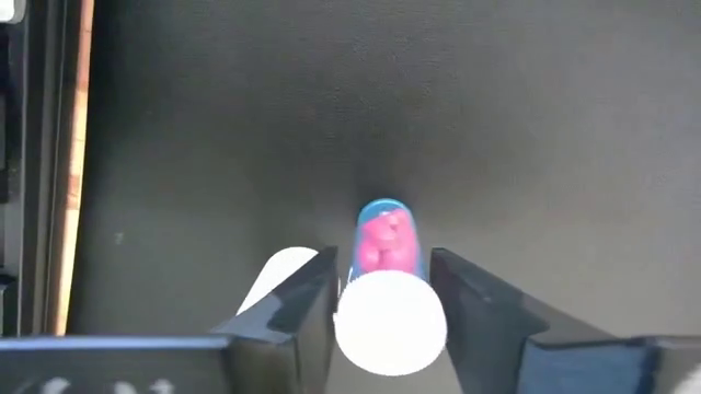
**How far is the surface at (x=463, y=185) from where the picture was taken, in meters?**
About 0.138m

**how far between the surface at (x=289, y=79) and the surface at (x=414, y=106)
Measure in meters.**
About 0.047m

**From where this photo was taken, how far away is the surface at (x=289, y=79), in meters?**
About 0.130m

